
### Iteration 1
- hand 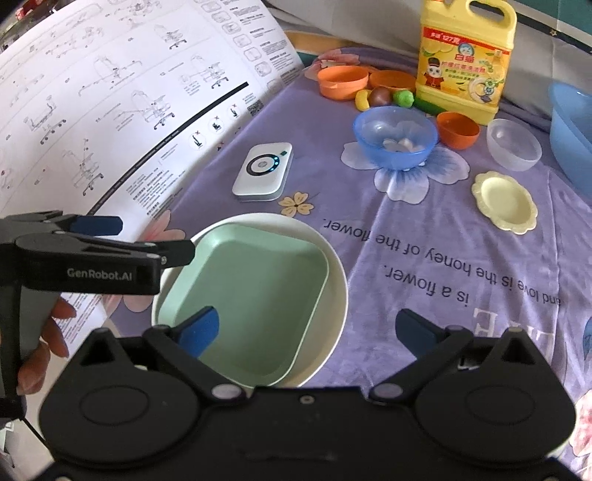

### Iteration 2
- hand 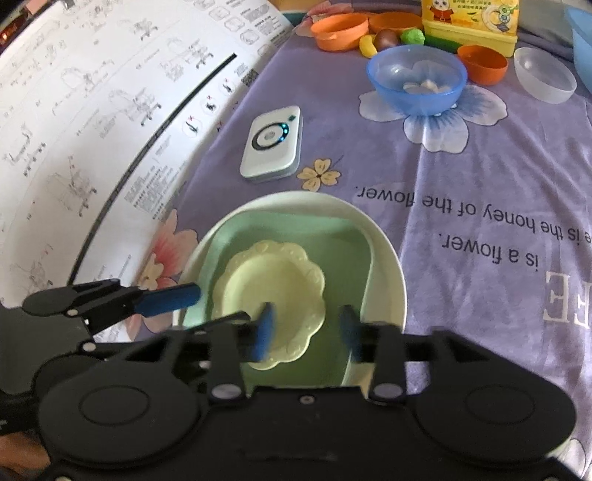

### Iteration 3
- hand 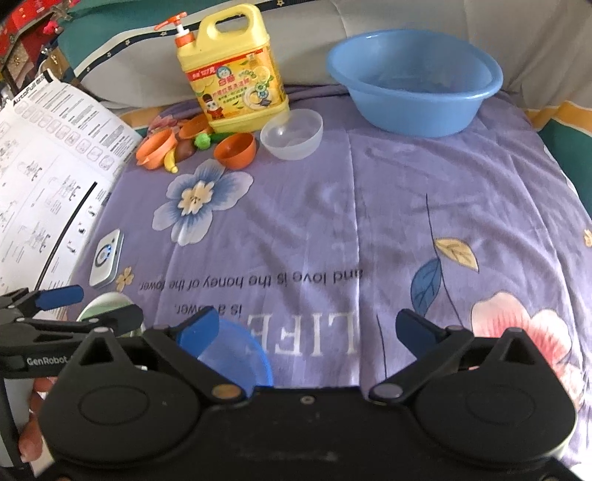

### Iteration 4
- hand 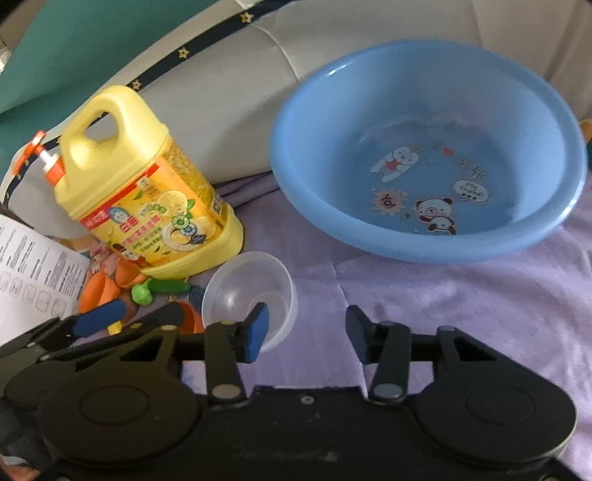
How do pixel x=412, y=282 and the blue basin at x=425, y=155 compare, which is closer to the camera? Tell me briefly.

That's pixel x=412, y=282.

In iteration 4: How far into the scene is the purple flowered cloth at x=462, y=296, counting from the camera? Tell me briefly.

The purple flowered cloth at x=462, y=296 sits about 193mm away.

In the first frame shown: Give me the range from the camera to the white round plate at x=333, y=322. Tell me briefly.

That's 211mm.

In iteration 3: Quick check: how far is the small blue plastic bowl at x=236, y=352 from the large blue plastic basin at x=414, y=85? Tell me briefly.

My estimate is 512mm.

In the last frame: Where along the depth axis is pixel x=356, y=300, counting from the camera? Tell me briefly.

227mm or so.

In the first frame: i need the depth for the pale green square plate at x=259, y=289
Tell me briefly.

About 248mm.

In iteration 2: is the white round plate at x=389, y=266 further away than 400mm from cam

No

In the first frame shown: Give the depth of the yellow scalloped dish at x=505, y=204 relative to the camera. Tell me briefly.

Somewhere near 272mm.

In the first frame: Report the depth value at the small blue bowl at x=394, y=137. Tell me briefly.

It's roughly 357mm from the lens.

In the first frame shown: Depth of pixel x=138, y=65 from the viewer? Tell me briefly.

Depth: 330mm.

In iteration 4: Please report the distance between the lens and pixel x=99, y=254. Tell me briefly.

Approximately 431mm.

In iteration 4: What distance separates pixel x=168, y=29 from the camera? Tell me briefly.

The camera is 210mm from pixel x=168, y=29.

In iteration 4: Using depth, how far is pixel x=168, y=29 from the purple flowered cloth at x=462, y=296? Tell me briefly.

~400mm

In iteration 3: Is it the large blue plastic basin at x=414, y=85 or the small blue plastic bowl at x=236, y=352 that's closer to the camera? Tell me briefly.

The small blue plastic bowl is closer.

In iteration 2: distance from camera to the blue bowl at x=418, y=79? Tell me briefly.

270mm or so.

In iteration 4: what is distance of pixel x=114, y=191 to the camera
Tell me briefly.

198mm from the camera.

